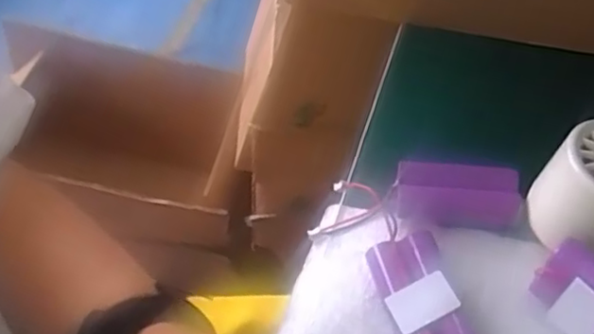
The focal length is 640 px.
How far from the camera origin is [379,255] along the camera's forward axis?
1.047 feet

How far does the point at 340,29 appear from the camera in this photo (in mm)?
602

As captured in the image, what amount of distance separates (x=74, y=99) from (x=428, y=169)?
2.834 ft

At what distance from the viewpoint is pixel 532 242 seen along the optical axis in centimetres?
32.5

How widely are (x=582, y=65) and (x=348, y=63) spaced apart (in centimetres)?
26.4

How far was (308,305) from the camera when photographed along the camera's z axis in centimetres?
32.5

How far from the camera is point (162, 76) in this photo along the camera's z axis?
1011mm

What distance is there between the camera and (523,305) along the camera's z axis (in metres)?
0.31

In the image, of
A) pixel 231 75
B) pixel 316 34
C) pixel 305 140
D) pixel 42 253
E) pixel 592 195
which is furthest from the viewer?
pixel 231 75

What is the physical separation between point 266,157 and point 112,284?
41.4cm

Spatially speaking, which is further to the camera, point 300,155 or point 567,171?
point 300,155

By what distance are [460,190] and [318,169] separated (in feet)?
1.28

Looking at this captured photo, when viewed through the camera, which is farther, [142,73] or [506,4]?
[142,73]

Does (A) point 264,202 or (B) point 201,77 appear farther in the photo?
(B) point 201,77

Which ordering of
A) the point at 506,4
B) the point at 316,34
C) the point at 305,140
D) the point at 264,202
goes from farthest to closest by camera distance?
the point at 264,202, the point at 305,140, the point at 316,34, the point at 506,4

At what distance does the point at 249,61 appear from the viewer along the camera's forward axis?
0.76 meters

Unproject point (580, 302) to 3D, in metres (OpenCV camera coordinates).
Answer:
(0.127, 0.060, 0.279)

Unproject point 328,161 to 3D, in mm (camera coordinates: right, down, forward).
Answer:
(37, -7, 713)

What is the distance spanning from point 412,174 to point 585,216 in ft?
0.30

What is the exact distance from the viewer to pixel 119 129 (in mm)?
1112

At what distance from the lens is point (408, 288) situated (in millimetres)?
301

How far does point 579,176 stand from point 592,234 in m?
0.03

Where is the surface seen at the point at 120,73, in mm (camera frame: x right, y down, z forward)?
(-277, -150, 1034)
